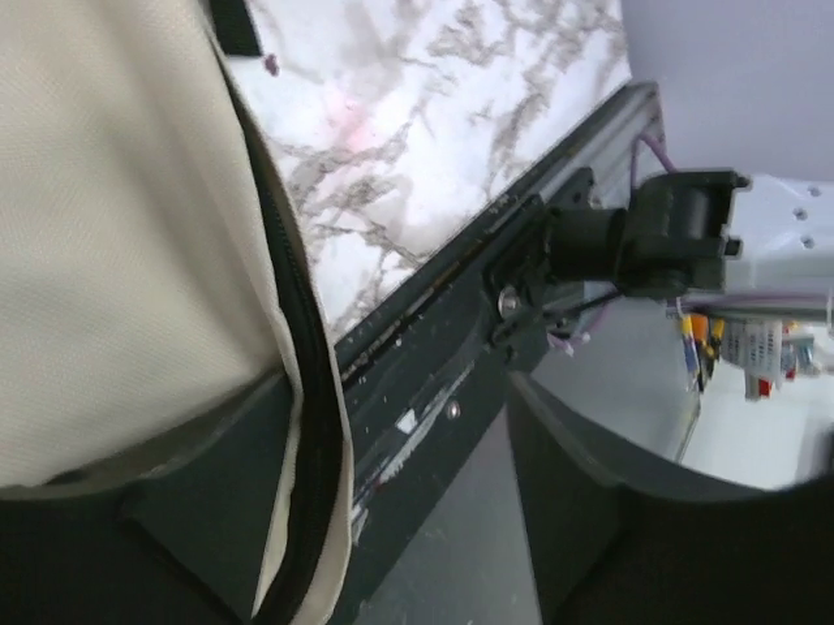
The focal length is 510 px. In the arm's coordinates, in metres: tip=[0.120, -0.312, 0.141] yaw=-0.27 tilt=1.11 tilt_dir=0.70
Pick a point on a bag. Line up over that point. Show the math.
Bag: pixel (172, 387)
Going straight down, the gripper lands at: (200, 352)
Offset right in the image ~ -0.057 m
Offset up in the image ~ 0.004 m
Image right, in the arm's axes = (cos(yaw), sin(yaw)) = (cos(-0.27), sin(-0.27)) = (0.964, -0.267)
Image up, in the arm's axes = (-sin(yaw), cos(yaw)) = (0.267, 0.964)
Move = offset right * image right + offset up * image up = -0.057 * (0.964, -0.267) + 0.004 * (0.267, 0.964) = (-0.054, 0.019) m
New position = tip + move = (0.120, -0.312) + (-0.054, 0.019) = (0.066, -0.293) m
Length of the move = sqrt((-0.054)**2 + 0.019**2) = 0.057 m
Lined up to begin with (within 0.02 m)? 0.057 >= 0.02, so no
